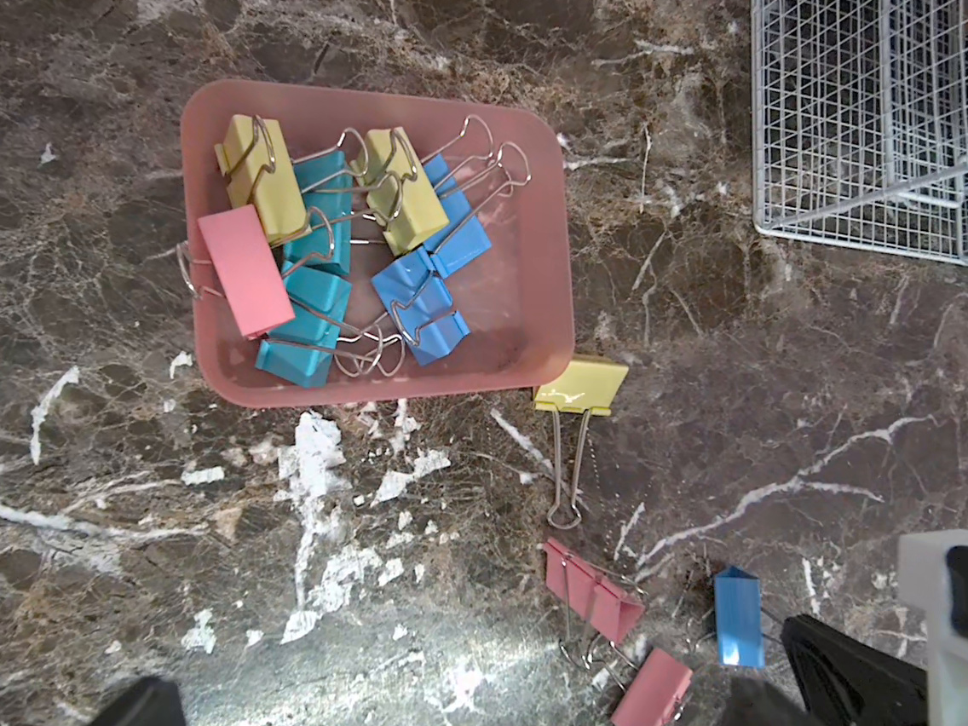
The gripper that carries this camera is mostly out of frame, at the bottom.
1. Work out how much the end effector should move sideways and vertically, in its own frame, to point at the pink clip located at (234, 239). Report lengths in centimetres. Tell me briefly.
Shift 9.4 cm to the left and 2.8 cm up.
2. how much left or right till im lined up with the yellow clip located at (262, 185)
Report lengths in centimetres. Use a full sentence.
The lateral offset of the yellow clip located at (262, 185) from the gripper fingertips is 8.4 cm to the left.
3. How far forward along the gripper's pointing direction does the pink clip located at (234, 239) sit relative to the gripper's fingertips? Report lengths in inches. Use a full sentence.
In the gripper's forward direction, the gap from the tips to the pink clip located at (234, 239) measures 7.4 in.
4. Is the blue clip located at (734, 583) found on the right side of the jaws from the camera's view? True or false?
True.
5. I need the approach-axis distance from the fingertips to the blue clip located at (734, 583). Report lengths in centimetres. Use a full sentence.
The remaining forward travel before the fingers are even with the blue clip located at (734, 583) is 21.1 cm.
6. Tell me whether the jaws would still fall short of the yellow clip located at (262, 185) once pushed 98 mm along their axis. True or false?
True.
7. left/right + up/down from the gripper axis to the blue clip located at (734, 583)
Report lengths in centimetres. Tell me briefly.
It's 18.1 cm to the right and 18.4 cm down.
